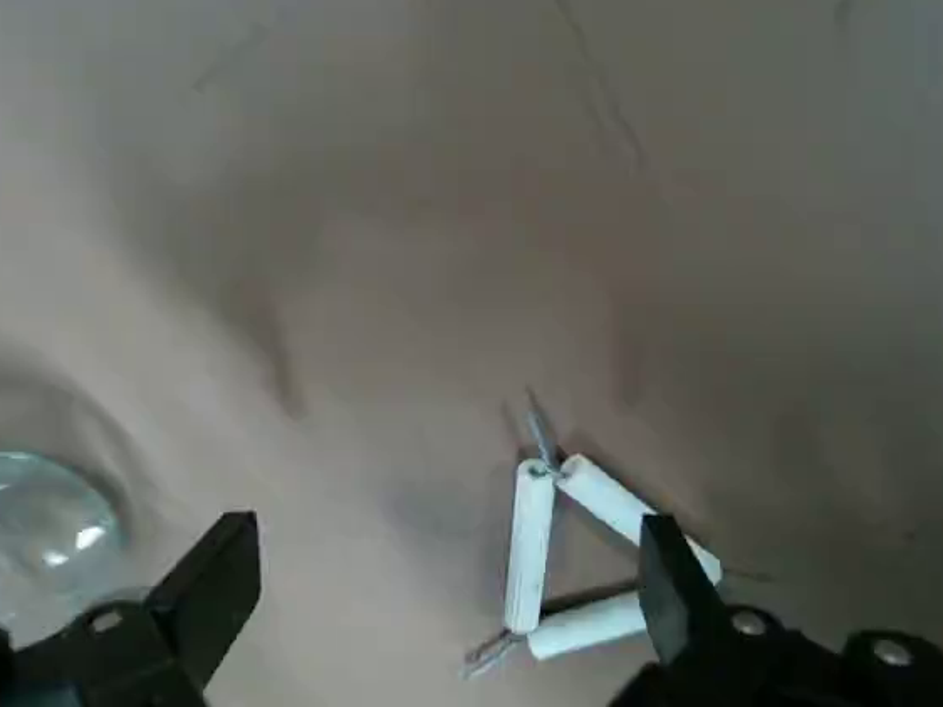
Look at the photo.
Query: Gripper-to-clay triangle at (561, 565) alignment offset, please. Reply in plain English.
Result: That's 3.0 centimeters right and 2.9 centimeters down.
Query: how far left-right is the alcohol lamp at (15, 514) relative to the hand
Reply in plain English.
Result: 13.1 centimeters left, approximately.
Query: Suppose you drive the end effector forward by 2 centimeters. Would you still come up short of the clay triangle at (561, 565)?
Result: yes
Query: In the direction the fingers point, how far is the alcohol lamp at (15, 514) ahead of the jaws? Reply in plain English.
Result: Approximately 3.0 centimeters.
